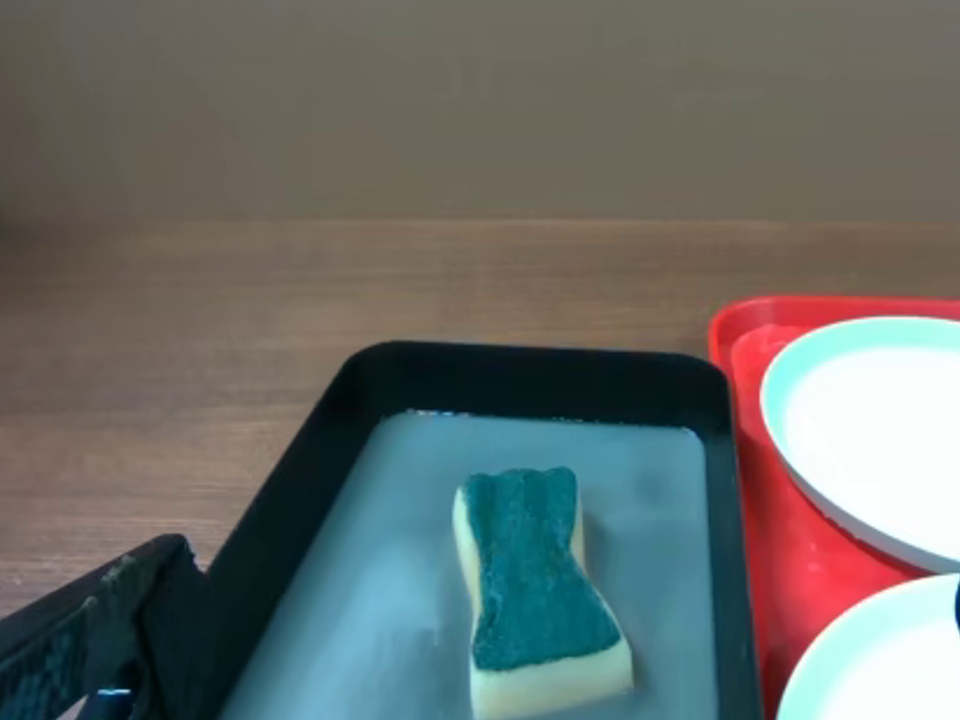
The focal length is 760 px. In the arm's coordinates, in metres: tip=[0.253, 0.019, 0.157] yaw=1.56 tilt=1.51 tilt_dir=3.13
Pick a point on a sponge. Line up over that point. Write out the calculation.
Sponge: at (548, 653)
Going straight down, the gripper lands: below the image
Offset right in the image ≈ -0.012 m
Offset up in the image ≈ 0.091 m
Image right, in the arm's axes = (cos(yaw), sin(yaw)) = (cos(1.56), sin(1.56)) = (0.011, 1.000)
Image up, in the arm's axes = (-sin(yaw), cos(yaw)) = (-1.000, 0.011)
Move = offset right · image right + offset up · image up = -0.012 · (0.011, 1.000) + 0.091 · (-1.000, 0.011) = (-0.091, -0.011) m
New position = tip + move = (0.253, 0.019) + (-0.091, -0.011) = (0.162, 0.008) m
Length of the move = √((-0.091)² + (-0.011)²) = 0.092 m
Lined up before moving (within 0.02 m)? 0.092 ≥ 0.02, so no
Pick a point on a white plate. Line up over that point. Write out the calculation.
White plate: at (951, 434)
Going straight down, the gripper lands: below the image
Offset right in the image ≈ 0.181 m
Offset up in the image ≈ 0.229 m
Image right, in the arm's axes = (cos(yaw), sin(yaw)) = (cos(1.56), sin(1.56)) = (0.011, 1.000)
Image up, in the arm's axes = (-sin(yaw), cos(yaw)) = (-1.000, 0.011)
Move = offset right · image right + offset up · image up = 0.181 · (0.011, 1.000) + 0.229 · (-1.000, 0.011) = (-0.227, 0.184) m
New position = tip + move = (0.253, 0.019) + (-0.227, 0.184) = (0.026, 0.203) m
Length of the move = √((-0.227)² + 0.184²) = 0.292 m
Lined up before moving (within 0.02 m)? 0.292 ≥ 0.02, so no
